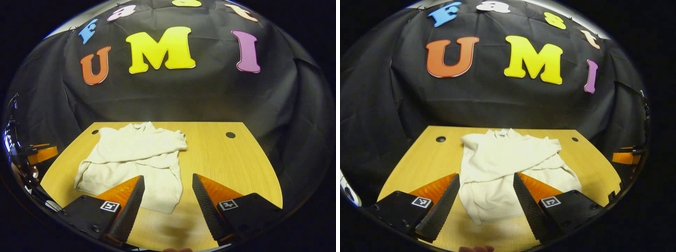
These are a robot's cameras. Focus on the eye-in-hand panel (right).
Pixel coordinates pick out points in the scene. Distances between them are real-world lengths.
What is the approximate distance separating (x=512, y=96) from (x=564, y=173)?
0.474 m

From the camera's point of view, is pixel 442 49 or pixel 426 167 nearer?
pixel 426 167

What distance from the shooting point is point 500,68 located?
49.3 cm

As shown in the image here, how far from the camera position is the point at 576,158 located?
0.453 m

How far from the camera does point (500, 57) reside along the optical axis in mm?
463

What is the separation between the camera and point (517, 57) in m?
0.467

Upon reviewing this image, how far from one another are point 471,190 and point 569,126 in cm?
77.2

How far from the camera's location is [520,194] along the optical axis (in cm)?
10.3

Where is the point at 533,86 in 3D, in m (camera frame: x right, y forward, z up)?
(0.147, 0.559, 0.237)

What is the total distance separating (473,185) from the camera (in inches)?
10.51

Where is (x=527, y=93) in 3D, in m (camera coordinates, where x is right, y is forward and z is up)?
(0.107, 0.575, 0.196)

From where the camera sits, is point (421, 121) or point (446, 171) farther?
point (421, 121)

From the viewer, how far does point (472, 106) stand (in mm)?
572

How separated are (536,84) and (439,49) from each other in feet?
1.896

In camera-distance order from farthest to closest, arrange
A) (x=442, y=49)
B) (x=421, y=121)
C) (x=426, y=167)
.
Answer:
(x=421, y=121)
(x=442, y=49)
(x=426, y=167)

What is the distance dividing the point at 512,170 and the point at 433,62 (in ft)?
2.254

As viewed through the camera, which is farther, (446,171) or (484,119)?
(484,119)

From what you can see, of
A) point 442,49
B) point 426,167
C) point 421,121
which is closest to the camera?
point 426,167

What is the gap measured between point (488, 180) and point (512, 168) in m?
0.087

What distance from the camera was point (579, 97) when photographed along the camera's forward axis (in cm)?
62.7

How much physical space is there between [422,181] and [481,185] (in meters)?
0.191

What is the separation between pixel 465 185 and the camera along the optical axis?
0.258 meters

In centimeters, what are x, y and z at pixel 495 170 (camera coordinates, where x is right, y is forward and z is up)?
(-3.4, 32.2, -15.5)
